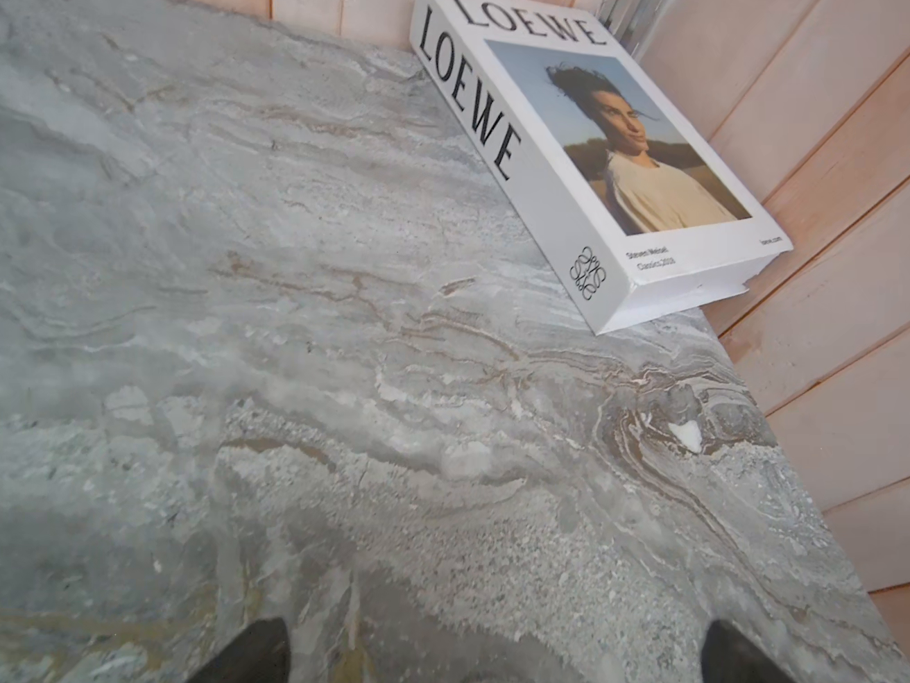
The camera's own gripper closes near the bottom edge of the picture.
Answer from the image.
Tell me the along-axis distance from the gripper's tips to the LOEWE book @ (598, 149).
The LOEWE book @ (598, 149): 10.4 inches.
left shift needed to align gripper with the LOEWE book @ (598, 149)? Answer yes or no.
No
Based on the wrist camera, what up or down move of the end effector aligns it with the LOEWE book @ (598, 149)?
Moving 3.0 inches up aligns it.
